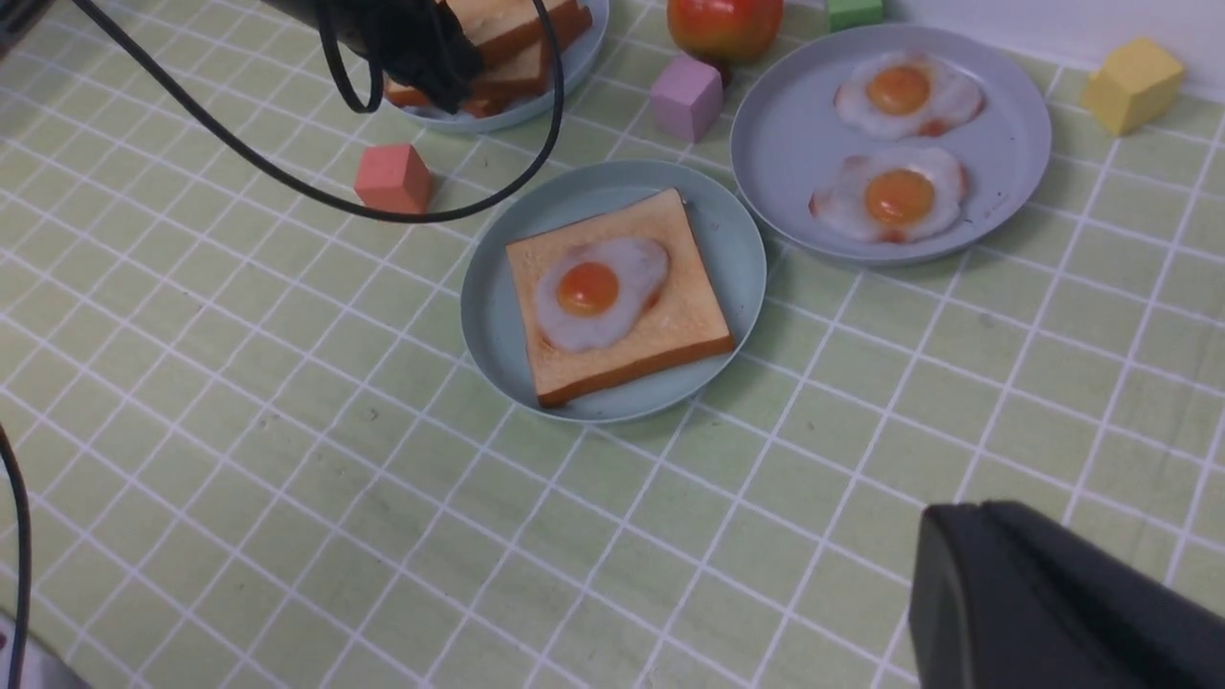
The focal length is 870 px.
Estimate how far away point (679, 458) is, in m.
0.47
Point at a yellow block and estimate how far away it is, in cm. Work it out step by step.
Pixel: (1129, 94)
Edges: (1106, 60), (1160, 114)
Apparent span = √((1160 - 1106)² + (114 - 60)²) = 76 px
Physical span ≈ 4.6 cm
Depth = focal length × physical span / apparent span = 870 × 4.6 / 76 = 52.7 cm
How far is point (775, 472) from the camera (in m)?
0.46
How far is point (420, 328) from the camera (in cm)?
54.9
